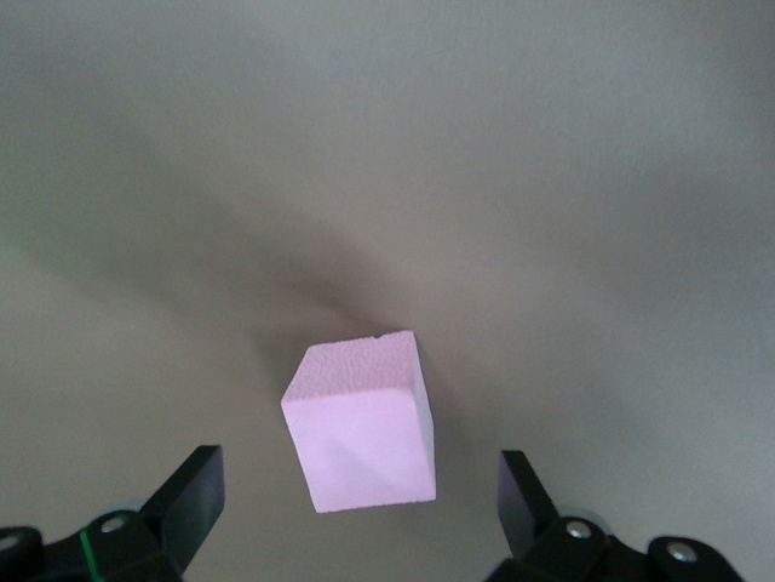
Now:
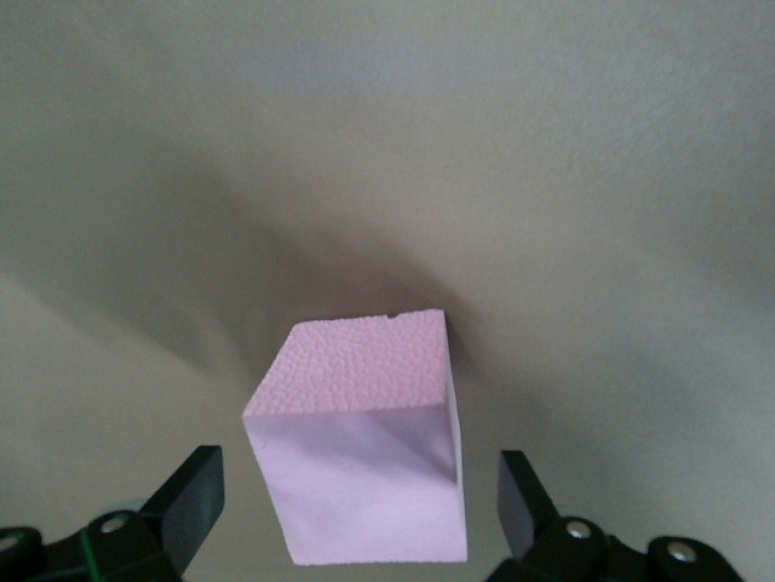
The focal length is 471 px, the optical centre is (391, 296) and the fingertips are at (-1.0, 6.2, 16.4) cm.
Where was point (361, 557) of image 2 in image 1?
[363, 502]
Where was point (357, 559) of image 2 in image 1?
[361, 504]
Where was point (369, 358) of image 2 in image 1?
[362, 363]
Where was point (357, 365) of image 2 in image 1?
[354, 368]
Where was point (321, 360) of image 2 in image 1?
[329, 367]
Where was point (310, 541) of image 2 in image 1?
[328, 493]
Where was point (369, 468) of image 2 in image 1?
[366, 435]
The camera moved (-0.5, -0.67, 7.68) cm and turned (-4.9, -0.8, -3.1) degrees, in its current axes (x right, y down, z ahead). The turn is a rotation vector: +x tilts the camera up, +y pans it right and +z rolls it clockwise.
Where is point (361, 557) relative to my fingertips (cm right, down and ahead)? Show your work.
In image 1: (363, 502)
Lens distortion: small
With the camera's turn undone = (363, 502) rotated by (4.9, 0.8, 3.1) degrees = (361, 454)
Disparity in y = 454 − 557 = -103 px
Pixels from centre = 454 − 296 = 158 px
Depth = (focal length × move down − pixels from centre × move ahead) / disparity = (471 × (-0.67) − 158 × 7.68) / (-103) = (-315.57 − 1213.44) / (-103) = -1529.01 / (-103) = 14.8 cm
Right of the camera = (x − centre x) × depth / focal length = (361 − 391) × 14.8 / 471 = -0.9 cm
Down from the camera = (y − centre y) × depth / focal length = (557 − 296) × 14.8 / 471 = 8.2 cm
From the fingertips = (right, down, depth) − fingertips = (-0.9, 8.2, 14.8) − (-1.0, 6.2, 16.4) = (0.1, 2.0, -1.6) cm
Between the fingers? no
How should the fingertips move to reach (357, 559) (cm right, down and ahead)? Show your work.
In image 1: (361, 504)
Lens distortion: small
With the camera's turn undone = (361, 504) rotated by (4.9, 0.8, 3.1) degrees = (359, 456)
Disparity in y = 456 − 559 = -103 px
Pixels from centre = 456 − 296 = 160 px
Depth = (focal length × move down − pixels from centre × move ahead) / disparity = (471 × (-0.67) − 160 × 7.68) / (-103) = (-315.57 − 1228.8) / (-103) = -1544.37 / (-103) = 15.0 cm
Right of the camera = (x − centre x) × depth / focal length = (357 − 391) × 15.0 / 471 = -1.1 cm
Down from the camera = (y − centre y) × depth / focal length = (559 − 296) × 15.0 / 471 = 8.4 cm
From the fingertips = (right, down, depth) − fingertips = (-1.1, 8.4, 15.0) − (-1.0, 6.2, 16.4) = (-0.1, 2.2, -1.4) cm
Between the fingers? no
